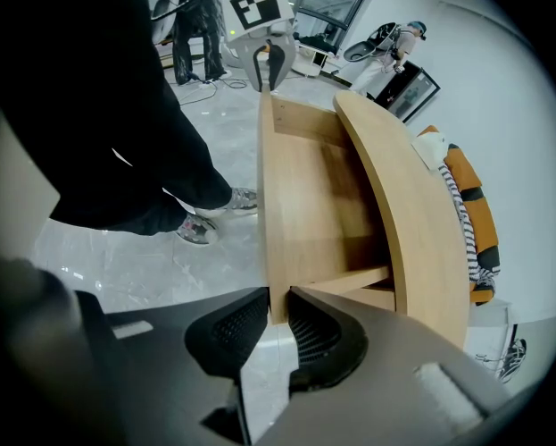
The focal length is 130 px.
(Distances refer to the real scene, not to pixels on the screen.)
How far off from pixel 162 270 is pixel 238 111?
3.386 feet

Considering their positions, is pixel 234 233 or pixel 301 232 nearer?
pixel 301 232

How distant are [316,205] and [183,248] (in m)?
0.523

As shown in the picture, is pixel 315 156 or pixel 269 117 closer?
pixel 269 117

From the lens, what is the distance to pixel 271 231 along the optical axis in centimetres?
11.5

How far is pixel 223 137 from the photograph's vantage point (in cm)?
65.8

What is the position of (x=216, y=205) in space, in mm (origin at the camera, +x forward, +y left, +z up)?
(447, 217, 63)

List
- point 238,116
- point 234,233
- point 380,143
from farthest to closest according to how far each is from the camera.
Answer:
point 238,116, point 234,233, point 380,143

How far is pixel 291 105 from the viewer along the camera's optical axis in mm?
205

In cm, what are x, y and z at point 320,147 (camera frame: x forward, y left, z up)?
(24.6, -8.7, 15.5)

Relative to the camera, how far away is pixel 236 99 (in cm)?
80.1

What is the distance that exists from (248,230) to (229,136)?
0.563 meters

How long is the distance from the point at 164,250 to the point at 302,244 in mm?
565

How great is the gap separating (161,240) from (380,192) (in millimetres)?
690

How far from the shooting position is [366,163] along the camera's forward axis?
158mm

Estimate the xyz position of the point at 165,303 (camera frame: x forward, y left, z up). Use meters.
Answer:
(0.386, 0.435, -0.312)

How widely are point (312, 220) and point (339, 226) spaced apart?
0.153 feet

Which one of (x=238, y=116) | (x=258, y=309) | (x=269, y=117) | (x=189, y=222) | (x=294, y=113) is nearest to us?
(x=258, y=309)

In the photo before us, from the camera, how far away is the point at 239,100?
0.802 m

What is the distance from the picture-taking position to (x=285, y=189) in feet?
0.647

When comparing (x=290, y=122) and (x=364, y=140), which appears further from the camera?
(x=290, y=122)

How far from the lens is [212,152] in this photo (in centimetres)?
61.6

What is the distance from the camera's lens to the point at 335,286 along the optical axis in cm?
12.5
